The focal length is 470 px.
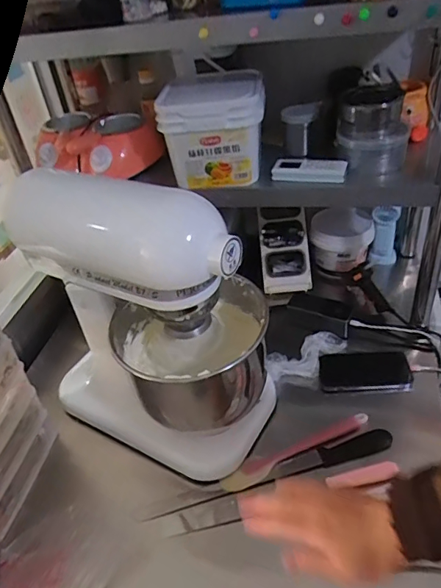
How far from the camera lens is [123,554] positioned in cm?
64.3

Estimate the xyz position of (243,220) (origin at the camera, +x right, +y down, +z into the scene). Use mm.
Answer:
(50, -158, 1009)

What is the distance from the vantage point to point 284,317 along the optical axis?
942 mm

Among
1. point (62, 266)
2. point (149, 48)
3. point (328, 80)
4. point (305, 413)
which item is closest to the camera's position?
point (62, 266)

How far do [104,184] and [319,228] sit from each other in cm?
51.3

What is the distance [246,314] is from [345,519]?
37.4 cm

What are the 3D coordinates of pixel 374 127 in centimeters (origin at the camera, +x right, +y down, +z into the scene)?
(24.4, -26.4, 74.0)

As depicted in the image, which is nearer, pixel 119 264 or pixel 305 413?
pixel 119 264

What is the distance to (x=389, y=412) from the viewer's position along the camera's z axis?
1100 millimetres

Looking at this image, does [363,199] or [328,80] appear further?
[328,80]

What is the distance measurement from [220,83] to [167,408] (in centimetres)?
54.9

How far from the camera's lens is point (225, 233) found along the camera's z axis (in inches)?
21.72

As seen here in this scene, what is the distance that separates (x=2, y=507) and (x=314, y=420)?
75.9cm

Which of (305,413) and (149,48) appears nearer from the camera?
(149,48)

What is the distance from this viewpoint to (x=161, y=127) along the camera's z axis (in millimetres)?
757

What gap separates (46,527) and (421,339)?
699 millimetres

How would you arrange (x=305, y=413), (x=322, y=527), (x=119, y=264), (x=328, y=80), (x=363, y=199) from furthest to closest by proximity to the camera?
(x=305, y=413) > (x=328, y=80) > (x=363, y=199) > (x=119, y=264) > (x=322, y=527)

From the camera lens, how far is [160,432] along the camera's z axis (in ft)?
2.441

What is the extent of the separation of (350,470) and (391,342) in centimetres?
28.8

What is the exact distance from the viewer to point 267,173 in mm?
791

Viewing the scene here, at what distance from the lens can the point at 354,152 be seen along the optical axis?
74.6 centimetres

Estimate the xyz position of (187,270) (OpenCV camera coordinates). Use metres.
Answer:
(-0.039, -0.028, 0.550)

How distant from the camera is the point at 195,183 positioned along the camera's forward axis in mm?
801
